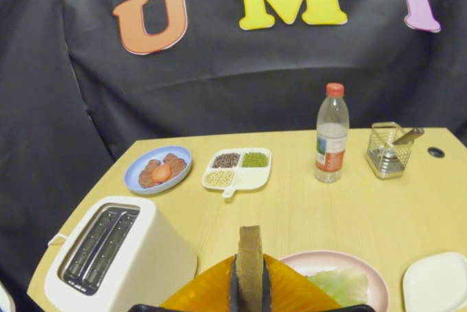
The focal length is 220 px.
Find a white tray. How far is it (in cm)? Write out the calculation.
Location: (251, 177)
Opposite edges: (203, 173), (269, 173)
Apparent span = 269 - 203 = 66 px
True span ≈ 16.4 cm
Distance = focal length × true span / apparent span = 220 × 16.4 / 66 = 54.7 cm
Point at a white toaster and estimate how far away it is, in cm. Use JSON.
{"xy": [125, 261], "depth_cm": 16.8}
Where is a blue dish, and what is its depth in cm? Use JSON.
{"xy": [156, 154], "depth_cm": 64.2}
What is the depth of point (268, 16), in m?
0.59
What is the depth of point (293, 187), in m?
0.48
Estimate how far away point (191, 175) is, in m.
0.57
